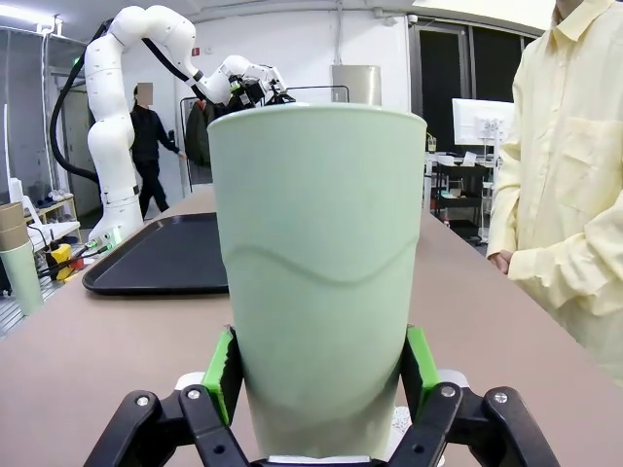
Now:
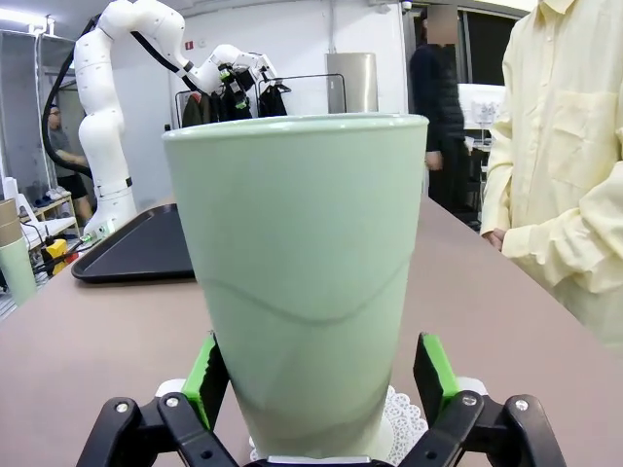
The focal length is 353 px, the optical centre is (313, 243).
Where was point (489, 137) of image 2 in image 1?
[491, 153]
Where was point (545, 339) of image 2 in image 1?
[553, 364]
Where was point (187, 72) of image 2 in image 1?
[196, 81]
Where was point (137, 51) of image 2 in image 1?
[146, 56]
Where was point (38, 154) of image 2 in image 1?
[41, 154]
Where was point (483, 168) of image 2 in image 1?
[485, 184]
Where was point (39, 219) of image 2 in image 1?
[42, 221]
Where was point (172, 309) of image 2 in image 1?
[190, 327]
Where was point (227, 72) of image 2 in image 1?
[237, 84]
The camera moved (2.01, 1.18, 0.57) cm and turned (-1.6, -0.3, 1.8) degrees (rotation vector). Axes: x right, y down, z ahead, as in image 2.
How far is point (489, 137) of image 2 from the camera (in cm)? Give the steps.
Match in image 1: (491, 153)
Lens distortion: too large to triangulate
Depth: about 273.4 cm
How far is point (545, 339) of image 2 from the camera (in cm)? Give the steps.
Match in image 1: (553, 364)
Lens distortion: too large to triangulate
Depth: about 21.9 cm
